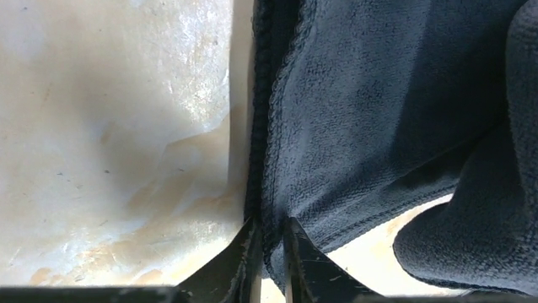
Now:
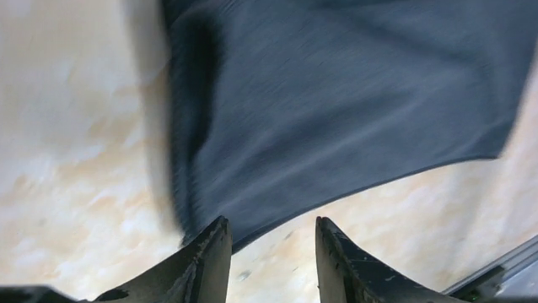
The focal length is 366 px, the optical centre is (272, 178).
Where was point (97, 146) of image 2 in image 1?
[138, 219]
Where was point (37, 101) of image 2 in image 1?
[55, 177]
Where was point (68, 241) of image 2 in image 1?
out of view
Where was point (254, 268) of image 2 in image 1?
out of view
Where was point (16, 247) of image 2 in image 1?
out of view
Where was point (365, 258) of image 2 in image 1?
on the gripper
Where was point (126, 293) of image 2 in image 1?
on the gripper
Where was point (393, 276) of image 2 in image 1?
on the gripper
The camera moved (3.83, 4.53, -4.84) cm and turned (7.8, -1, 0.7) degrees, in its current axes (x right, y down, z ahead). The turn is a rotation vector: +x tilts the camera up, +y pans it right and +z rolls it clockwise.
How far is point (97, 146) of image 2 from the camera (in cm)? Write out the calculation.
In image 1: (138, 219)
Lens distortion: small
With the camera's turn undone = (138, 219) rotated by (-7.8, 1, -0.7) degrees = (143, 272)
Shift in y = 272 − 146 = 126 px
Pixels from centre = 272 − 178 = 94 px
Depth = (focal length × move down − pixels from centre × move ahead) ÷ shift = (366 × 4.53 − 94 × (-4.84)) ÷ 126 = (1657.98 − (-454.96)) ÷ 126 = 2112.94 ÷ 126 = 16.8 cm
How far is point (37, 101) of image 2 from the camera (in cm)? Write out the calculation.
In image 1: (55, 177)
Lens distortion: small
With the camera's turn undone = (55, 177) rotated by (-7.8, 1, -0.7) degrees = (62, 229)
Shift in y = 229 − 101 = 128 px
Pixels from centre = 229 − 178 = 51 px
Depth = (focal length × move down − pixels from centre × move ahead) ÷ shift = (366 × 4.53 − 51 × (-4.84)) ÷ 128 = (1657.98 − (-246.84)) ÷ 128 = 1904.82 ÷ 128 = 14.9 cm
